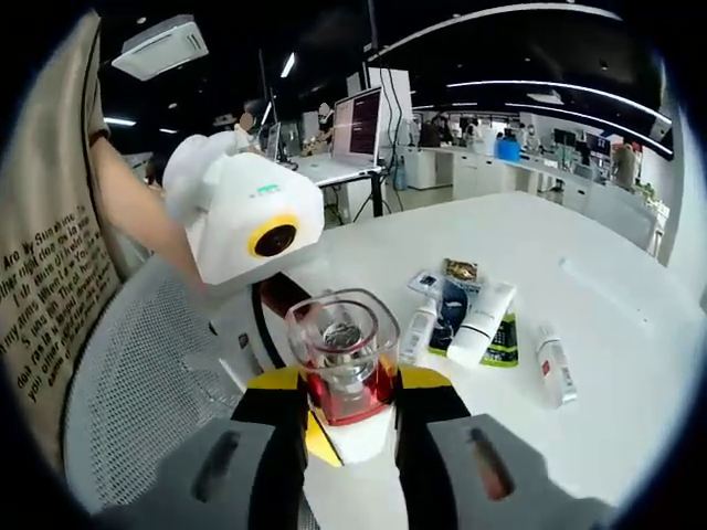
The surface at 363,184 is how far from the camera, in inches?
Approximately 79.4 inches

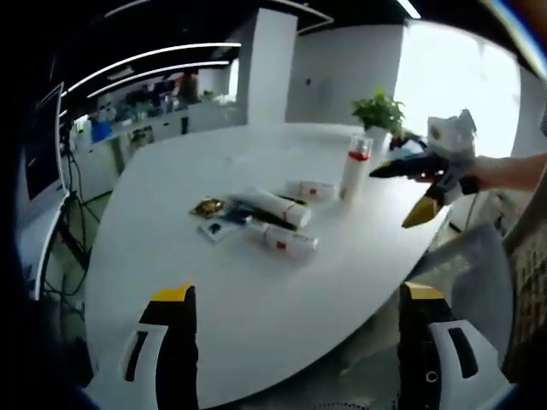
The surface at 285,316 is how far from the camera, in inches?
Approximately 8.0 inches

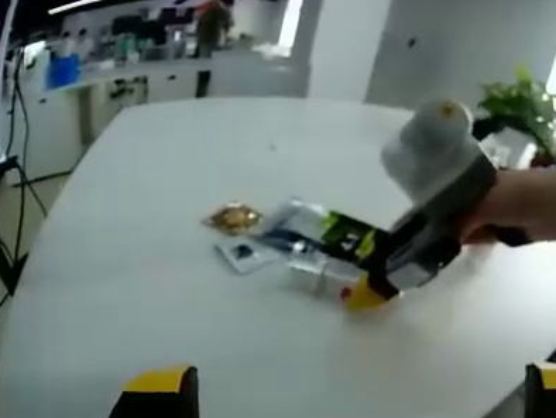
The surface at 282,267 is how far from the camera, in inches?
Approximately 12.9 inches

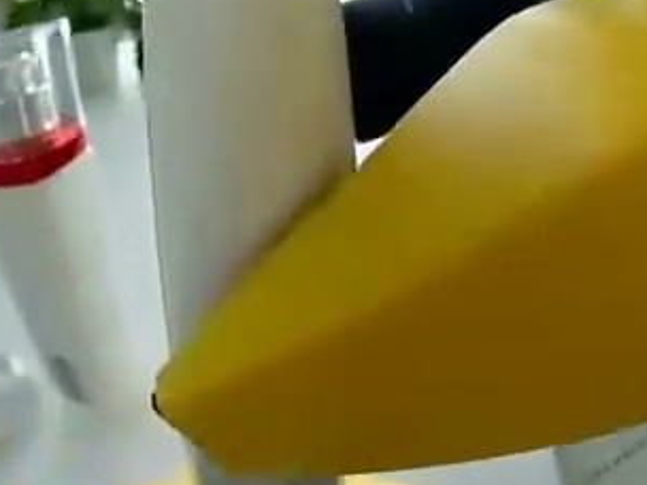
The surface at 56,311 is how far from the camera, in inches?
Approximately 5.6 inches

